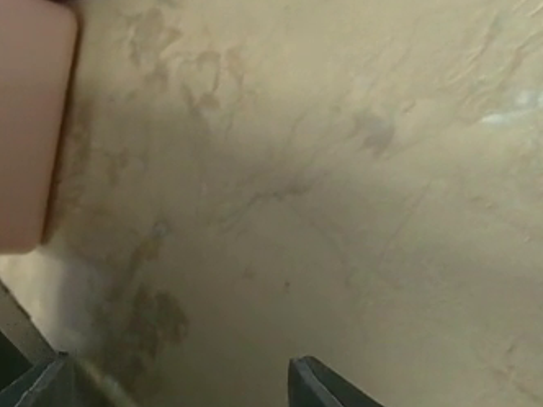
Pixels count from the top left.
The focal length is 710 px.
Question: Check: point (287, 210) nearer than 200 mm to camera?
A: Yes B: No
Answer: B

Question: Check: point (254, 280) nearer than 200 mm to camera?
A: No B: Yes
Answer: A

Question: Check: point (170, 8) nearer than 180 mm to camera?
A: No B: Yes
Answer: A

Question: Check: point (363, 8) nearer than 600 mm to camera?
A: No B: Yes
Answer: B

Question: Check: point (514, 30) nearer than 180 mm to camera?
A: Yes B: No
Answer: B

